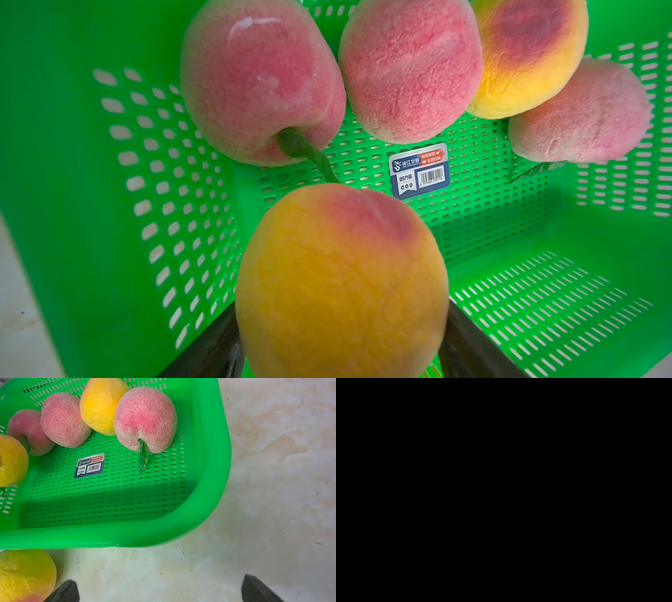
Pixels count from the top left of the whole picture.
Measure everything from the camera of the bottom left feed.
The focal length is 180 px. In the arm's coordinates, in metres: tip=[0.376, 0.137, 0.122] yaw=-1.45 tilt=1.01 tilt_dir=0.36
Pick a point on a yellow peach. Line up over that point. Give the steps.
Yellow peach: at (0, 462)
Where the gripper would land: (197, 592)
Gap right in the image ≈ -0.229 m
Gap up in the image ≈ 0.137 m
Image right, in the arm's axes = (cos(yaw), sin(yaw)) = (cos(-1.45), sin(-1.45)) = (0.121, -0.993)
Image up, in the arm's axes = (-sin(yaw), cos(yaw)) = (0.993, 0.121)
Move = gap right * image right + gap up * image up = -0.229 * (0.121, -0.993) + 0.137 * (0.993, 0.121) = (0.108, 0.244) m
Goal = tip + move = (0.376, 0.137) + (0.108, 0.244) = (0.484, 0.381) m
Distance to move = sqrt(0.108^2 + 0.244^2) = 0.267 m
Already lined up (within 0.02 m)? 0.267 >= 0.02, so no
